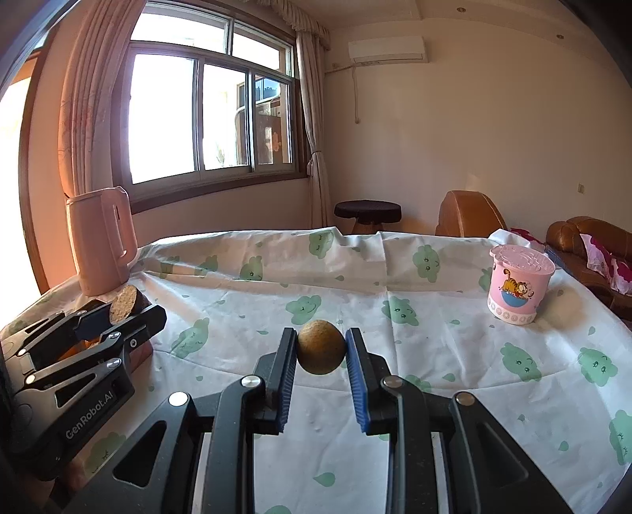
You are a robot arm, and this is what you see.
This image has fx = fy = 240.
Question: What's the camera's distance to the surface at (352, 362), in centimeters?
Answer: 9.7 centimeters

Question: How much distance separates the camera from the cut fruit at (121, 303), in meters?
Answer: 0.123 meters

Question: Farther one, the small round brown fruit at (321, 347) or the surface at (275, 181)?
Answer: the surface at (275, 181)

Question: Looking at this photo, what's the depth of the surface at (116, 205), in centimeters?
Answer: 34.4 centimeters

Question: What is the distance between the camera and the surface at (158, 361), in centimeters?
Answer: 21.5 centimeters

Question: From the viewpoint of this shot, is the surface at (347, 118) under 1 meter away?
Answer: no

